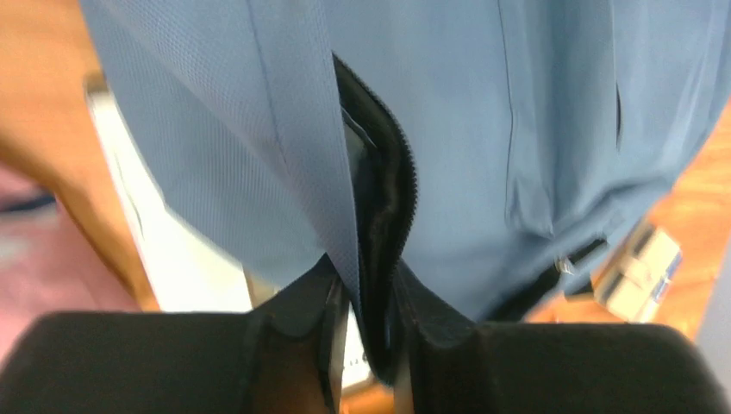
Query: distance from camera to pixel (x=121, y=256)? Reply in plain English.
Result: Estimated at 221 millimetres.
Query: Determine whether pixel (x=647, y=244) is located at a distance greater than 700 millimetres from the camera. Reply YES or NO.
Result: NO
Query: how far away is pixel (x=306, y=397) from the camera in this shot
Reply in plain English.
Result: The depth is 69 millimetres.
